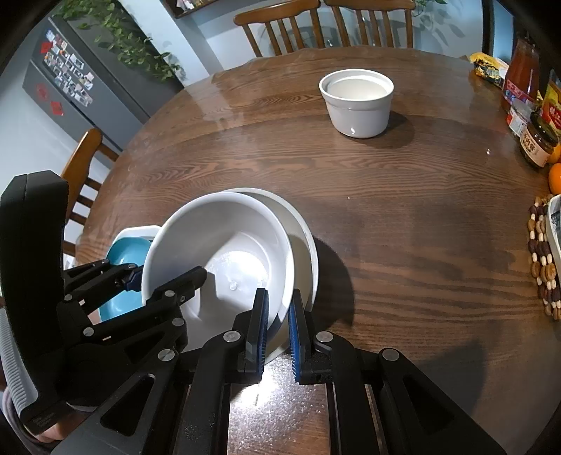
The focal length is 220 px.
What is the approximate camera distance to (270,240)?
15.3 cm

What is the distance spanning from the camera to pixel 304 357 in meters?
0.071

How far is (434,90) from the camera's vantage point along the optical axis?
22.5 centimetres

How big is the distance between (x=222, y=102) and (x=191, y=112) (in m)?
0.087

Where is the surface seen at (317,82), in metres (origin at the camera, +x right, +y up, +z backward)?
(0.069, 0.277, -0.304)

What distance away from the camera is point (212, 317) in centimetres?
16.9

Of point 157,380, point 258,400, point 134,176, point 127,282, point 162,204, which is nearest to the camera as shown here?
point 157,380

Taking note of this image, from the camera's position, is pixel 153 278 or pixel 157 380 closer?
pixel 157 380

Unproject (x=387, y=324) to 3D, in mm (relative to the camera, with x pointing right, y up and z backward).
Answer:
(87, -68, -149)

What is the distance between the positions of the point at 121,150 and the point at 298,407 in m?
1.750

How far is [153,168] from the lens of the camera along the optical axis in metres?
0.354

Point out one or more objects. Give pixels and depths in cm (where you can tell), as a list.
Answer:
- large white bowl [224,245]: 17.7 cm
- blue dish [122,252]: 25.3 cm
- beaded mat [543,259]
- small deep white bowl [357,102]: 17.0 cm

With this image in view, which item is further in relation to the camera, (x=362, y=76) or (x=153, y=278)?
(x=362, y=76)

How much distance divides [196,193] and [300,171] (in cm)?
14.3

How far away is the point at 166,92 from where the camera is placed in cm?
103.1

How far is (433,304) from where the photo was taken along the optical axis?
140 millimetres

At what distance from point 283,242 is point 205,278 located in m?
0.088

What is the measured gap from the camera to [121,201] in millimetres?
358
